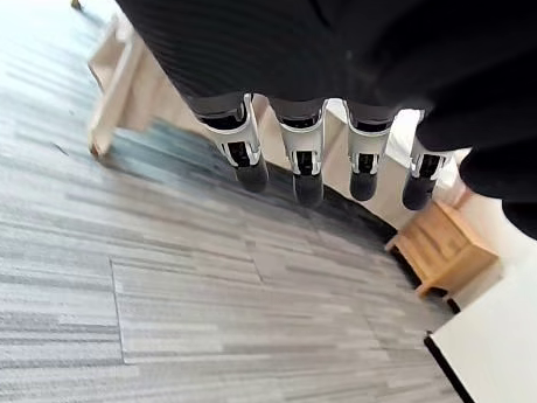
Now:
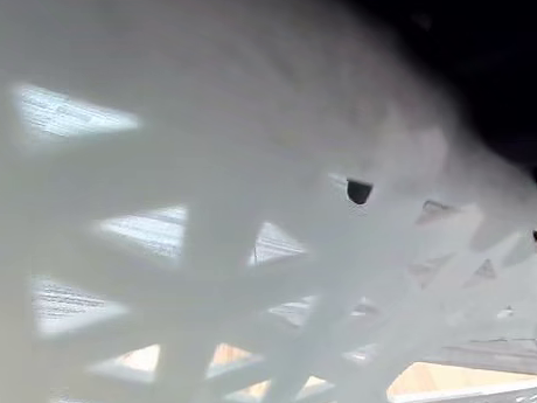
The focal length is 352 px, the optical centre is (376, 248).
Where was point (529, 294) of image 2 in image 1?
out of view
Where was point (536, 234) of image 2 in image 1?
out of view
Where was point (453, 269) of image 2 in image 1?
out of view
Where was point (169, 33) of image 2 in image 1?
out of view
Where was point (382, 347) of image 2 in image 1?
out of view
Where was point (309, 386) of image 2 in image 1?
out of view
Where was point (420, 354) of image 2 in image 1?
out of view
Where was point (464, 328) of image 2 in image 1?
out of view
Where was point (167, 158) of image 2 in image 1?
out of view
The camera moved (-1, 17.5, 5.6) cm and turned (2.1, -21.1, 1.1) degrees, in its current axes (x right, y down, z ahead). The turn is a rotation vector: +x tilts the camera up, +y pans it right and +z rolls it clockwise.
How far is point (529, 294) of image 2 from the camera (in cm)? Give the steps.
Match in image 1: out of view, so can't triangulate
Depth by eye ≈ 9.4 cm
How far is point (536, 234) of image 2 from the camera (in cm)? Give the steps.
Match in image 1: out of view, so can't triangulate
Depth by eye ≈ 7.8 cm
